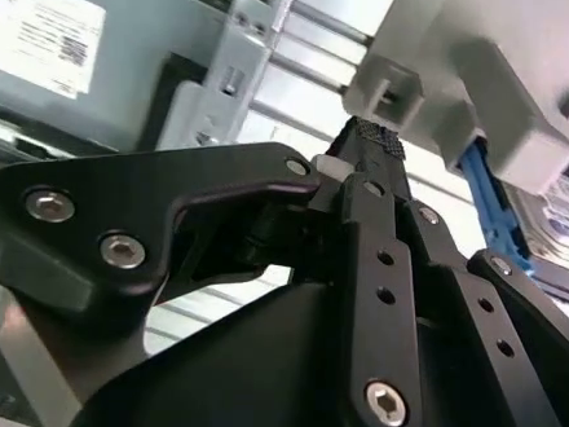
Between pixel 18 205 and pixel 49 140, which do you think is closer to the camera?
pixel 18 205

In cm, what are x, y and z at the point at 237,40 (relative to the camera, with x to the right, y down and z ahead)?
(-1.7, -6.1, 18.0)

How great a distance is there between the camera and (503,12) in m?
0.310

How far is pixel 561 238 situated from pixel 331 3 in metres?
0.204

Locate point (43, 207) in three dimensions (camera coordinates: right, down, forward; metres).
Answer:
(-0.033, -0.001, 0.075)

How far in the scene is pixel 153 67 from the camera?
0.669 feet

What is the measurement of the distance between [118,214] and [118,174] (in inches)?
0.40

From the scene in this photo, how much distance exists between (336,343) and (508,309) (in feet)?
0.168

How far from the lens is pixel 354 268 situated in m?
0.085

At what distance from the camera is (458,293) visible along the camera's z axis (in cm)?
9.3

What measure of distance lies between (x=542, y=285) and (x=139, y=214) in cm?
22.7

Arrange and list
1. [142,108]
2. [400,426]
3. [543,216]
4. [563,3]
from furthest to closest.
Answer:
[563,3], [543,216], [142,108], [400,426]

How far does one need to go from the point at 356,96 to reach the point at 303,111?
0.042 meters

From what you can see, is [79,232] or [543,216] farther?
[543,216]

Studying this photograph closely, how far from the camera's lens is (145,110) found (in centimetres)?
21.5

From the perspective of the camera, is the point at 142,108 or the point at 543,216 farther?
the point at 543,216

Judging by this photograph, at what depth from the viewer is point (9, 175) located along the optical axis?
2.99 inches

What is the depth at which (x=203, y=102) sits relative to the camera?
0.646ft

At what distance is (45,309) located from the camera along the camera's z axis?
72 millimetres

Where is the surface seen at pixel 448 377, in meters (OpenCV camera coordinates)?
(0.026, 0.026, 0.081)

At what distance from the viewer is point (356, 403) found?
0.204 feet

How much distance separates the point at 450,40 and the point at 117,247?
1.016 feet

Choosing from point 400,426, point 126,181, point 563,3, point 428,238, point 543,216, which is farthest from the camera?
point 563,3
